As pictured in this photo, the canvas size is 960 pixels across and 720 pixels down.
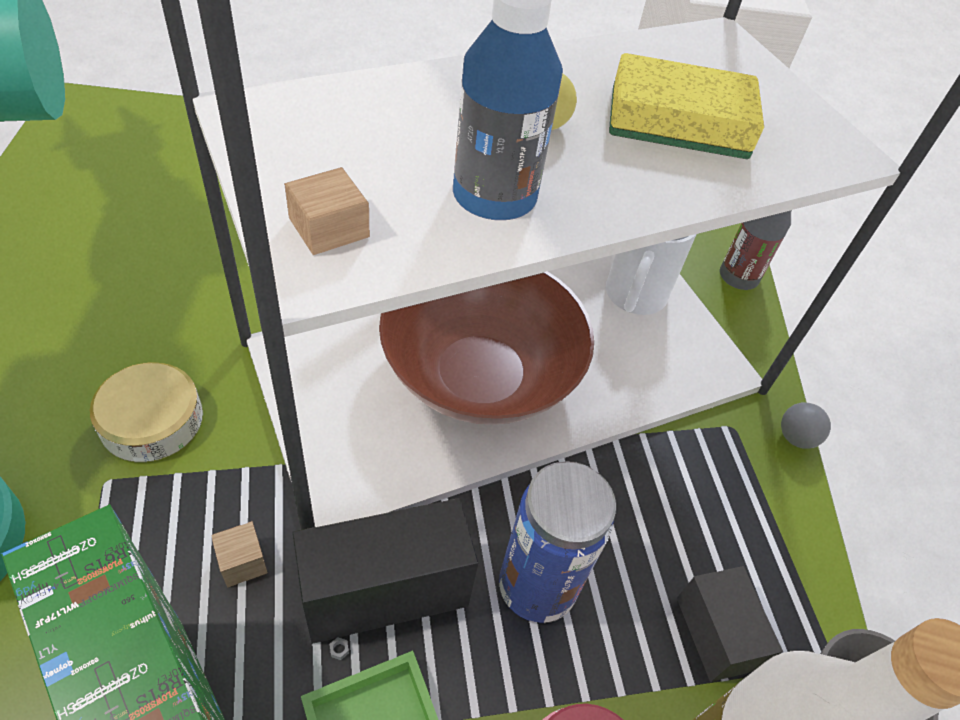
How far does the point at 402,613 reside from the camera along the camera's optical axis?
1.861 feet

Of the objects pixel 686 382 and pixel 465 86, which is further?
pixel 686 382

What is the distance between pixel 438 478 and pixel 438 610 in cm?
11.3

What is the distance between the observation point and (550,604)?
558 millimetres

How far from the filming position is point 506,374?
722 mm

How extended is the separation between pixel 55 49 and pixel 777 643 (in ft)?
2.343

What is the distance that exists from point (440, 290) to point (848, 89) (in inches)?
91.75

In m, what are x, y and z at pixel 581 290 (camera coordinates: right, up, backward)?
(0.107, 0.073, -0.805)

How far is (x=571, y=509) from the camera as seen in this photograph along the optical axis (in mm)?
492

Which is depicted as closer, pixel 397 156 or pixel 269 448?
pixel 397 156

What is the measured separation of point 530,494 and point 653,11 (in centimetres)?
163.9

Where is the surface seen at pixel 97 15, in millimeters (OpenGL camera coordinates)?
(-1085, 977, -2170)

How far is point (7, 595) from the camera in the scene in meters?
0.568

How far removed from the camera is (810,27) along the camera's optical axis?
253.7 centimetres

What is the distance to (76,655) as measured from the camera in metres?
0.368

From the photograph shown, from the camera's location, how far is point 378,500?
63.3 cm
